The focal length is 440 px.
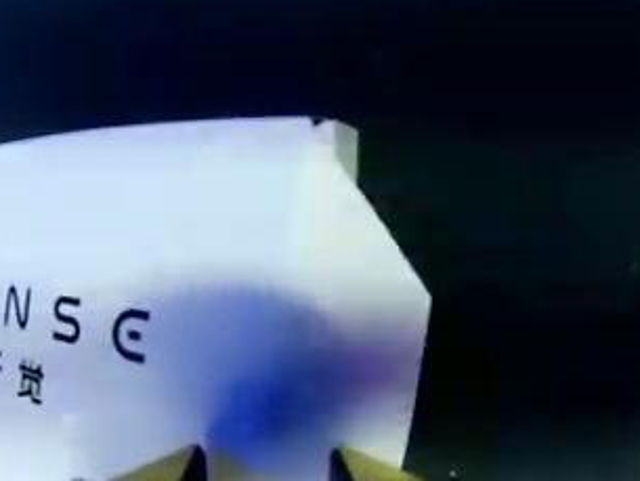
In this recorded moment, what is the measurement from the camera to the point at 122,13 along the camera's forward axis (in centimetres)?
16.2

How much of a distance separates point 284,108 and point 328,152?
4.7 centimetres

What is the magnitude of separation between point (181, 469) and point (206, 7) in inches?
6.30

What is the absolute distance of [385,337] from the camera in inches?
4.56

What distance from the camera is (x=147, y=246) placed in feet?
0.42

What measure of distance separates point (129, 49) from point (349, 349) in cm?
15.2

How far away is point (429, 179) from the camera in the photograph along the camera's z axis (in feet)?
0.48

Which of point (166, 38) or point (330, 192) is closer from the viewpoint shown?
point (330, 192)

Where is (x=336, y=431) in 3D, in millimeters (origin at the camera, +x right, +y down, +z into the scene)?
(6, 53, 116)

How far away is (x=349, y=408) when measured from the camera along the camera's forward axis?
11.6 centimetres

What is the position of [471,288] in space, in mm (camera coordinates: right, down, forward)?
(54, 16, 148)

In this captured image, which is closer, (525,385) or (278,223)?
(278,223)

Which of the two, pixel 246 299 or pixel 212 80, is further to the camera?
pixel 212 80

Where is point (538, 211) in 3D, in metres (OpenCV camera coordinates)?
(0.074, -0.011, 0.137)

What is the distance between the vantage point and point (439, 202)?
0.478ft

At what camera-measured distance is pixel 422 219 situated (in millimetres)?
148

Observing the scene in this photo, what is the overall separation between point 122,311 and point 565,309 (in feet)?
0.50

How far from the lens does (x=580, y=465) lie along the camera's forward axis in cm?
14.7

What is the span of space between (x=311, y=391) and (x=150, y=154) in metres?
0.09

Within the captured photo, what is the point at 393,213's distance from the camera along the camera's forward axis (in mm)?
151

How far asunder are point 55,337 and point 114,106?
0.10m
